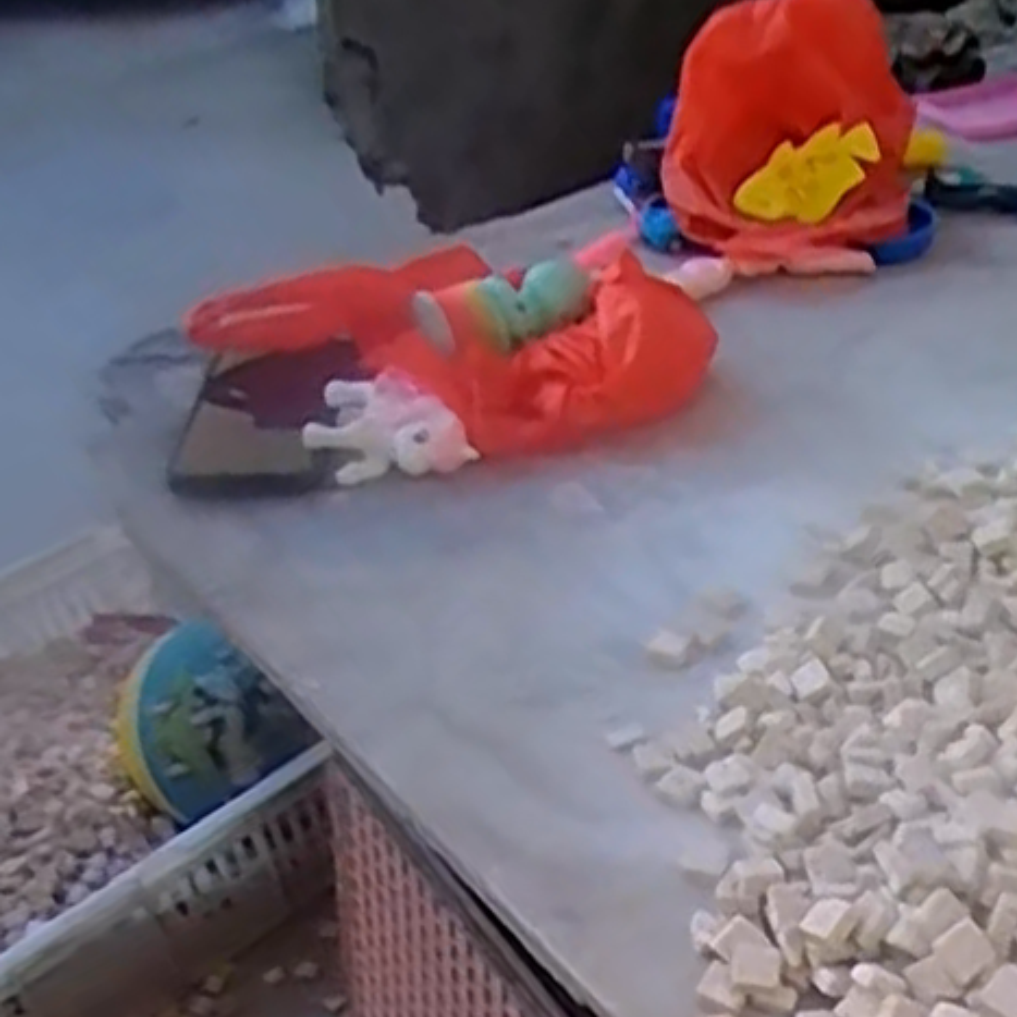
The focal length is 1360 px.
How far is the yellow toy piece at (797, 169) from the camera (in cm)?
88.5
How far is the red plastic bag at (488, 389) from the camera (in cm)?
74.4
